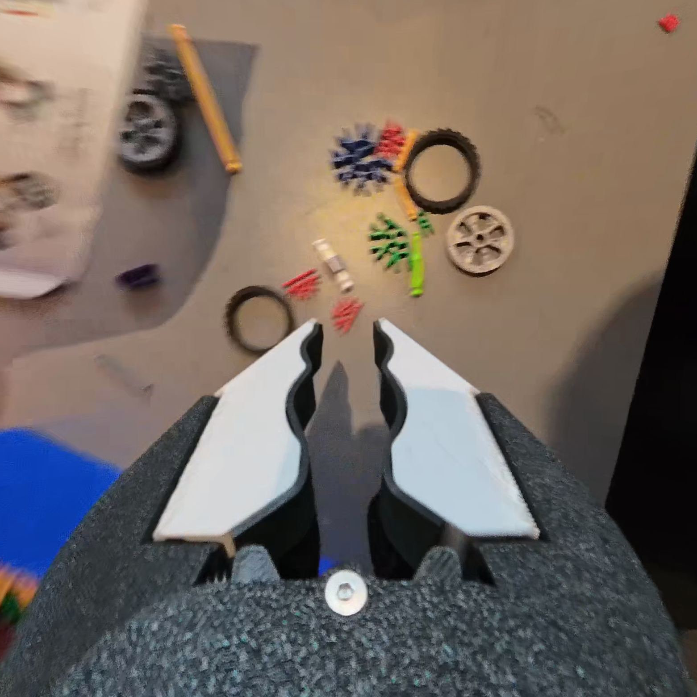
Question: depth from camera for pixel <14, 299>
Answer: around 0.239 meters

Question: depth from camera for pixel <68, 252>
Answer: around 0.157 meters

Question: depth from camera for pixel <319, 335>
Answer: around 0.131 meters

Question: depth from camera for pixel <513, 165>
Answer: around 0.217 meters

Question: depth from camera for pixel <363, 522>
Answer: around 0.232 meters

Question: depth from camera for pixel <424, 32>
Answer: around 0.216 meters

